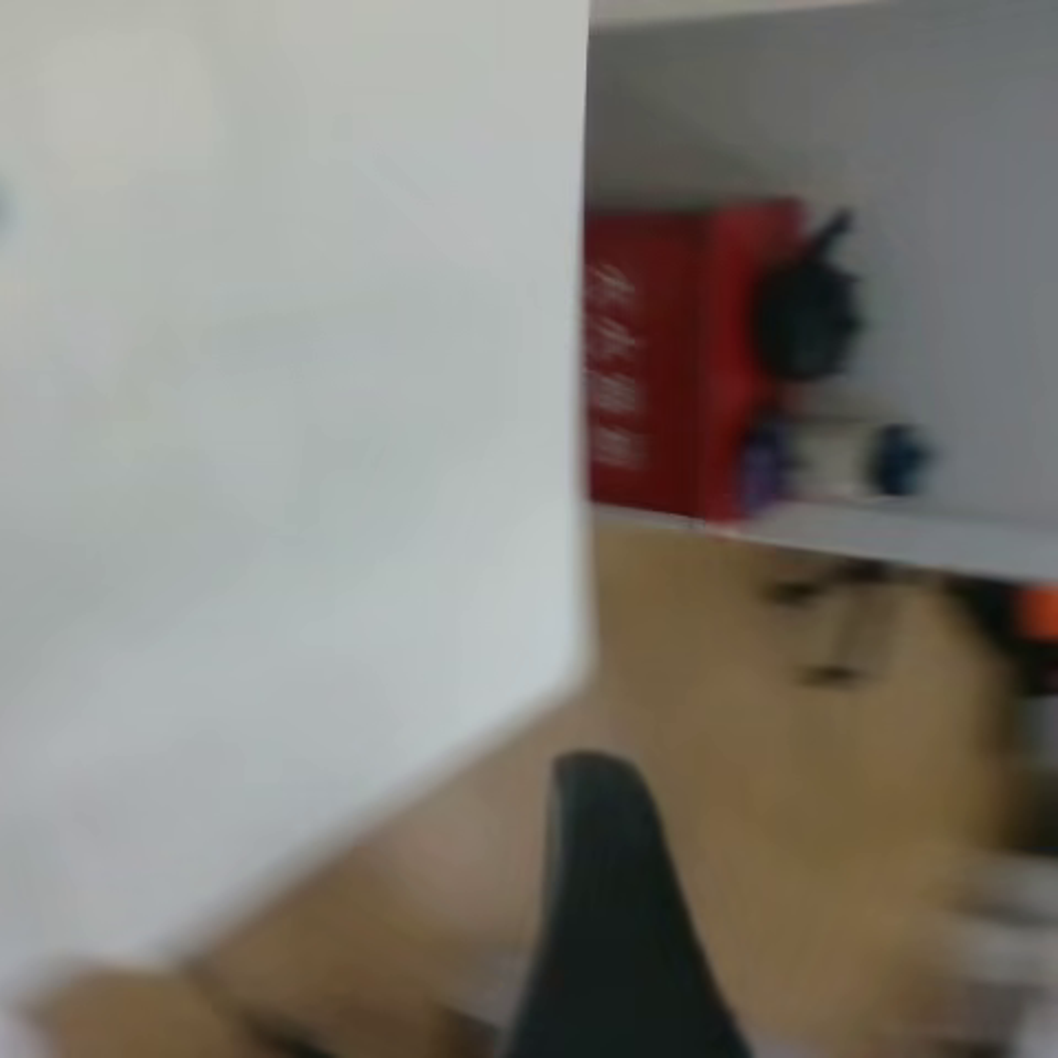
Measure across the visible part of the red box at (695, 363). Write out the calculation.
Actual size ≈ 34.4 cm
Opposite edges: (695, 212), (695, 516)
Size in pixels = 516 - 212 = 304 px
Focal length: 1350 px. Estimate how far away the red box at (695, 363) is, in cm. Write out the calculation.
Distance = focal length * actual size / size in pixels = 1350 * 34.4 / 304 = 152.8 cm
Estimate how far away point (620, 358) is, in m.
1.604
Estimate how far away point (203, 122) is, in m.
0.571
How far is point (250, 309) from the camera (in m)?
0.611
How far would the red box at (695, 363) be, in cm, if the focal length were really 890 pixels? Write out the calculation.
Distance = focal length * actual size / size in pixels = 890 * 34.4 / 304 = 100.7 cm
